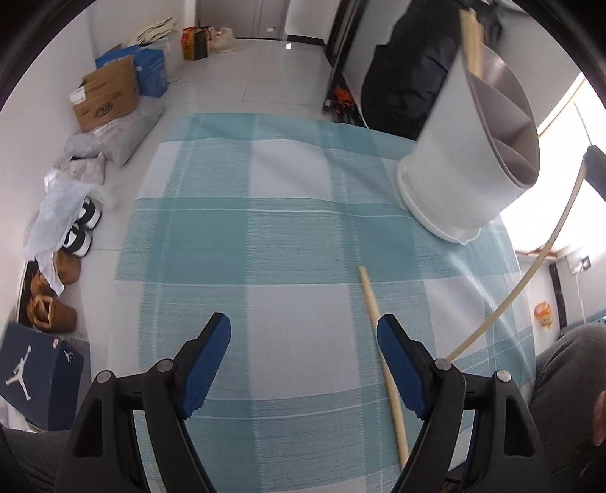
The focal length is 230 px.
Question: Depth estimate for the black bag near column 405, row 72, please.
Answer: ~31.3 centimetres.

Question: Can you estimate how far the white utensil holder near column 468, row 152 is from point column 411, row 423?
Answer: ~19.8 centimetres.

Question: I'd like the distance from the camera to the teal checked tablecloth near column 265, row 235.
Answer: ~16.6 centimetres.

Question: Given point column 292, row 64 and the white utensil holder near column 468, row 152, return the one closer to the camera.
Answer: The white utensil holder near column 468, row 152.

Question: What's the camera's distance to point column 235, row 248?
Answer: ~15.7 centimetres.

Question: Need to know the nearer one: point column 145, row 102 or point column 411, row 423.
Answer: Point column 411, row 423.

